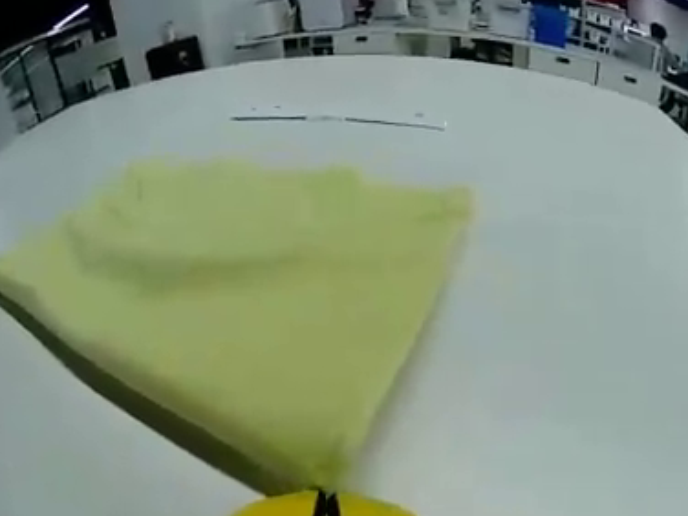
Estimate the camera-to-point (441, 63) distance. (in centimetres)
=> 81.5 cm
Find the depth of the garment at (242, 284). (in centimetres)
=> 19.7 cm
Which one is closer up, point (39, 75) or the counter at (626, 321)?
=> The counter at (626, 321)
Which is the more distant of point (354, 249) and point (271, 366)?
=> Point (354, 249)
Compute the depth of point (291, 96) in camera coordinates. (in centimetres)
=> 58.7 cm
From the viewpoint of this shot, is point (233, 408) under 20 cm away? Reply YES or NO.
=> YES
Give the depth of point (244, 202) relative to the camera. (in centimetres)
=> 27.3 cm
